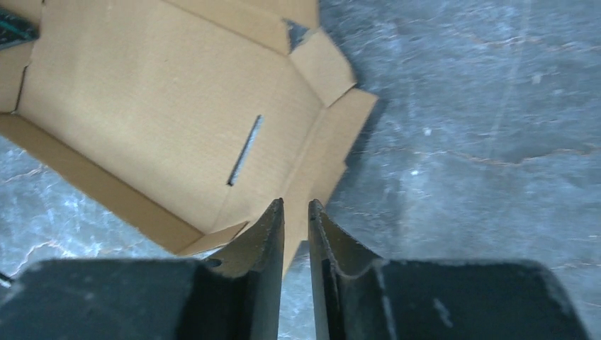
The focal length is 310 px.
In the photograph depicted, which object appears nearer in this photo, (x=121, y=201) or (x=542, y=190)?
(x=542, y=190)

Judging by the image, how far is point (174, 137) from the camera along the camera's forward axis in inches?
8.21

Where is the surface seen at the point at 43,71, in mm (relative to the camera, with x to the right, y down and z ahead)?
(-196, -77, 233)

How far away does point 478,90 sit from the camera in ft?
0.529

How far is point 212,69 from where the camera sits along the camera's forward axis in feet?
0.648

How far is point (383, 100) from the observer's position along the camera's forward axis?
0.174m

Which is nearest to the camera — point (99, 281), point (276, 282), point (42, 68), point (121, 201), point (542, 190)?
point (99, 281)

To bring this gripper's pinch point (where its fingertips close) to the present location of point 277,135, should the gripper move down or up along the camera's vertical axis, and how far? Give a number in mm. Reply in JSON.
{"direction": "up", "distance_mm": 39}

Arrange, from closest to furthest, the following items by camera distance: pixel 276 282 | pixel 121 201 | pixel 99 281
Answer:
pixel 99 281, pixel 276 282, pixel 121 201

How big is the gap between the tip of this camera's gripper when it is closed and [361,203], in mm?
51

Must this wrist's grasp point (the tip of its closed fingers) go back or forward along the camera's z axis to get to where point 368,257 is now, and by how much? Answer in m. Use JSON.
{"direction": "back", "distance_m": 0.070}

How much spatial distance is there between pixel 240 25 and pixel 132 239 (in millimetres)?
172

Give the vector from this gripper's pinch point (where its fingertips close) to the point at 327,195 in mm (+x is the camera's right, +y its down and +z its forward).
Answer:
(18, -2, 32)

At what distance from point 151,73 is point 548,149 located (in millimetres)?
242

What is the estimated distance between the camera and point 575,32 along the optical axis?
14.8cm

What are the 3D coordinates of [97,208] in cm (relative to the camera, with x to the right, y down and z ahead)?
(-15.5, 2.9, 23.4)

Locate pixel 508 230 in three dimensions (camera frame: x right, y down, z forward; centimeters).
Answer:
(11.3, 3.2, 16.4)

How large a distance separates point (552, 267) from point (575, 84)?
94 mm

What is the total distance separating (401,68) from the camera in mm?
170

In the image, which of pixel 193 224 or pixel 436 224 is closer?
pixel 436 224

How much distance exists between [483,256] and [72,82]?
300 millimetres

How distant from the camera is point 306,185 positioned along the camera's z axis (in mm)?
188

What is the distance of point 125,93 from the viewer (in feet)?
0.707

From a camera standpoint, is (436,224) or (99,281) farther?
(436,224)

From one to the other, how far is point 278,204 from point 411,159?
0.279 ft

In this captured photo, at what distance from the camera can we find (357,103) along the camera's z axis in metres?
0.166

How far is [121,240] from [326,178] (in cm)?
16.7
